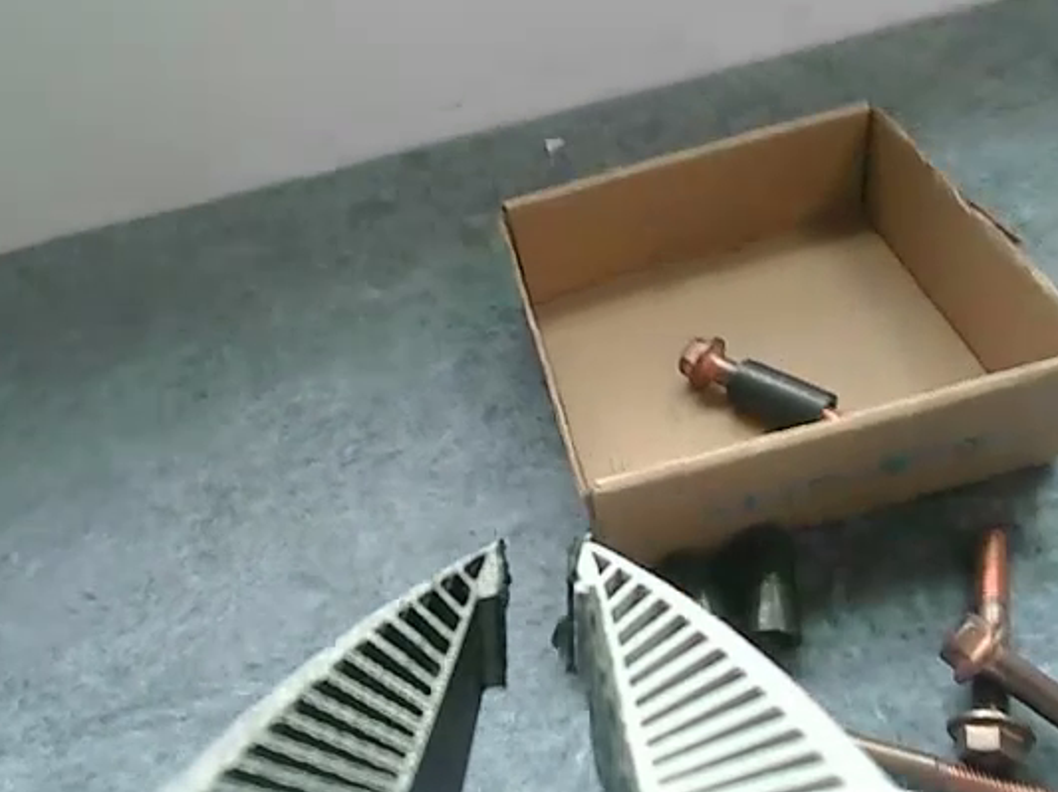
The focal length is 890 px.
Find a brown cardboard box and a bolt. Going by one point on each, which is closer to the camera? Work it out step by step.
Brown cardboard box: at (810, 245), depth ≈ 37.6 cm
Bolt: at (975, 652), depth ≈ 23.2 cm
Compare the depths: 23.2 < 37.6
Answer: bolt
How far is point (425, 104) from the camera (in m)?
0.470
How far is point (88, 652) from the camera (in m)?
0.307
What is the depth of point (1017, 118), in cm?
41.2
